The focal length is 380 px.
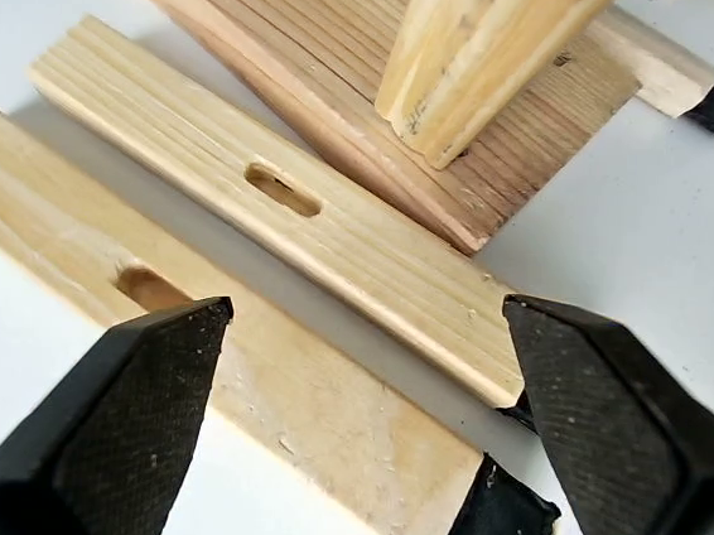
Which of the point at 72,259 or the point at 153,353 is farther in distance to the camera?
the point at 72,259

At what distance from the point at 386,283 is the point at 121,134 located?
0.12 m

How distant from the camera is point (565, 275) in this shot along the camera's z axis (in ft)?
0.57

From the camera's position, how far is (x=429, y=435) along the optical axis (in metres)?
0.12

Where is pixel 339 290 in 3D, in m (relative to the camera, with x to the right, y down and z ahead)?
(-0.006, 0.009, 0.144)

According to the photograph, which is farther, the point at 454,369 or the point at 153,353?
the point at 454,369

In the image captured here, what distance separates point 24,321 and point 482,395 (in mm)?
161

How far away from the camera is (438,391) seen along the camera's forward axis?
0.475 feet

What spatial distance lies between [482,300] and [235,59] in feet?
0.52

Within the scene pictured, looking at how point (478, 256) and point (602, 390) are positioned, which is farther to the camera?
point (478, 256)

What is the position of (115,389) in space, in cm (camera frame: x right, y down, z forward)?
(-3.7, 1.9, 5.8)

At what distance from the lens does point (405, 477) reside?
0.388ft

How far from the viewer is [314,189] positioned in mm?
156

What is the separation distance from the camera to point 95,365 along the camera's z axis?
0.199 ft

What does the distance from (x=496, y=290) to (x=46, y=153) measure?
183mm

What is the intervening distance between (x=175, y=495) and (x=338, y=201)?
0.11 m

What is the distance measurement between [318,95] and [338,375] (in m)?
0.11

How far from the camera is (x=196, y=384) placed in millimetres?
82

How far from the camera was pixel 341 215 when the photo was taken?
152 millimetres

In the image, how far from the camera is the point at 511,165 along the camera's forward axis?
16.3 cm

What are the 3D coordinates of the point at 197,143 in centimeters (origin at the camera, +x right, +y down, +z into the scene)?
(-6.5, -5.1, 15.8)
